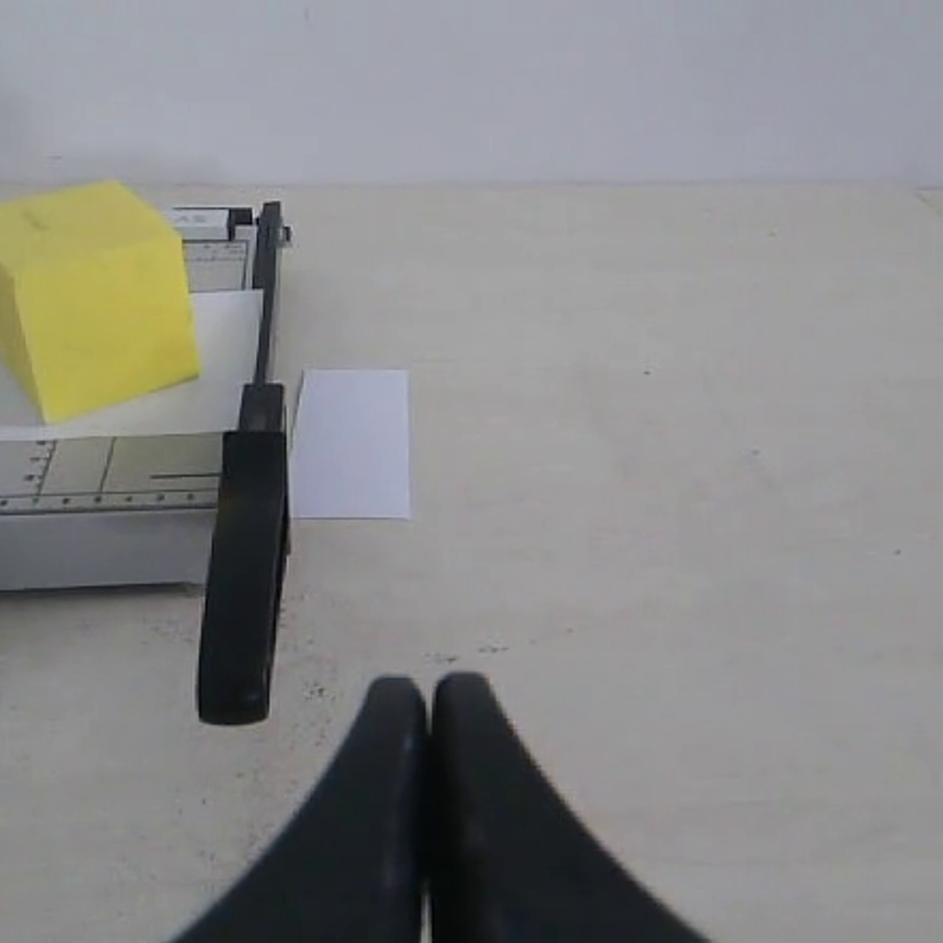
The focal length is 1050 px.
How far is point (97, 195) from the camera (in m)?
0.400
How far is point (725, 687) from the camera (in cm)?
34.4
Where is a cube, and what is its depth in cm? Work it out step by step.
Position in the image: (80, 268)
Endpoints: (58, 190), (117, 402)
Size in the image = √((117 - 58)² + (402 - 190)²) = 220 px
Actual size ≈ 8.2 cm
Distance = focal length × actual size / size in the image = 1050 × 8.2 / 220 = 39.1 cm
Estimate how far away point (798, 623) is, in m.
0.367
